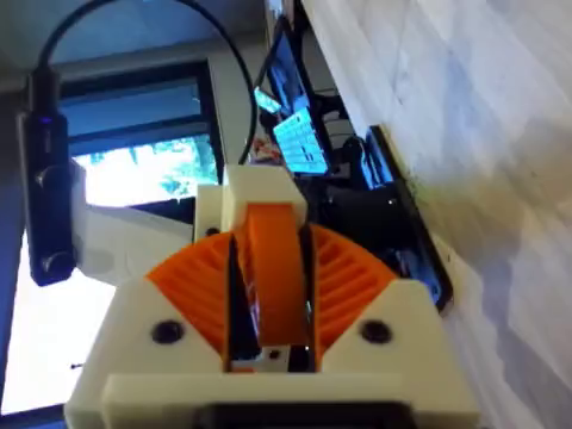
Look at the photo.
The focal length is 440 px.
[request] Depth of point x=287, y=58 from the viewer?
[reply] Approximately 85.6 cm.
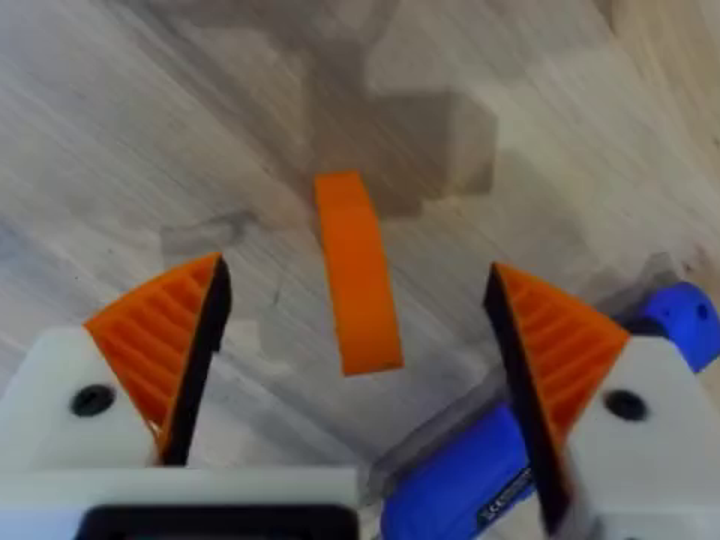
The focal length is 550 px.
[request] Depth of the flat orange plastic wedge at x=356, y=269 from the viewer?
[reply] Approximately 17.7 cm.
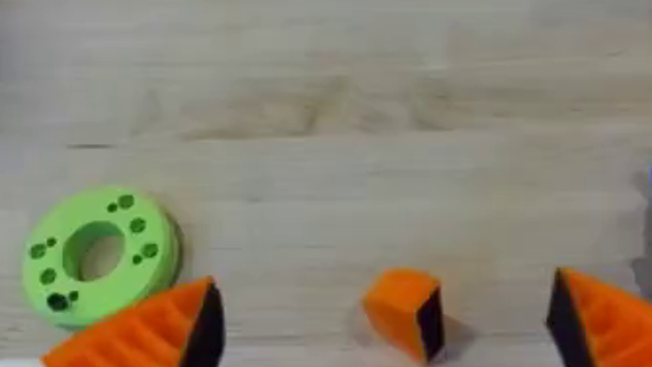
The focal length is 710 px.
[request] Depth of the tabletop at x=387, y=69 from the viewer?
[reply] Approximately 47.4 cm.
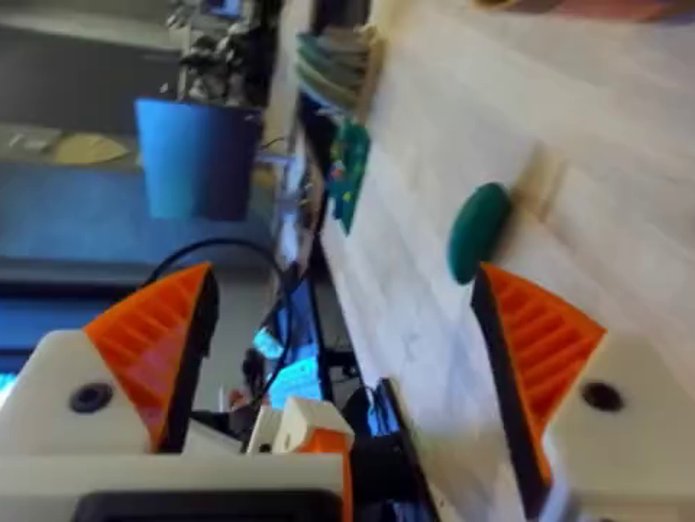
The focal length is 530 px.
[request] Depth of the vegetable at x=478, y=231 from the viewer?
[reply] Approximately 41.1 cm.
